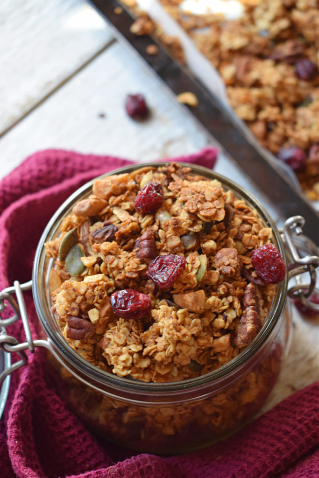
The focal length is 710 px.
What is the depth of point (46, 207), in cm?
34.3
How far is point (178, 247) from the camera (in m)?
0.267
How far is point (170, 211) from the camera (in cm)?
27.8
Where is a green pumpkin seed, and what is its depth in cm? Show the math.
Pixel: (67, 243)
Opposite edges: (60, 259), (76, 228)
Apparent size = √((76 - 60)² + (259 - 228)²) = 35 px
Physical size ≈ 1.4 cm
Depth = focal length · physical size / apparent size = 710 · 1.4 / 35 = 28.4 cm
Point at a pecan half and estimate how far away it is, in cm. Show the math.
Pixel: (248, 318)
Opposite edges: (244, 346), (254, 284)
Apparent size = √((254 - 244)² + (346 - 284)²) = 63 px
Physical size ≈ 2.3 cm
Depth = focal length · physical size / apparent size = 710 · 2.3 / 63 = 25.9 cm
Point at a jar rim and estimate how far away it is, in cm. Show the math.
Pixel: (131, 383)
Opposite edges: (34, 300), (284, 293)
Apparent size = √((284 - 34)² + (300 - 293)²) = 250 px
Physical size ≈ 9.6 cm
Depth = focal length · physical size / apparent size = 710 · 9.6 / 250 = 27.3 cm
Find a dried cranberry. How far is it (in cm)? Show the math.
Pixel: (131, 304)
Opposite edges: (110, 300), (150, 307)
Apparent size = √((150 - 110)² + (307 - 300)²) = 41 px
Physical size ≈ 1.5 cm
Depth = focal length · physical size / apparent size = 710 · 1.5 / 41 = 26.0 cm
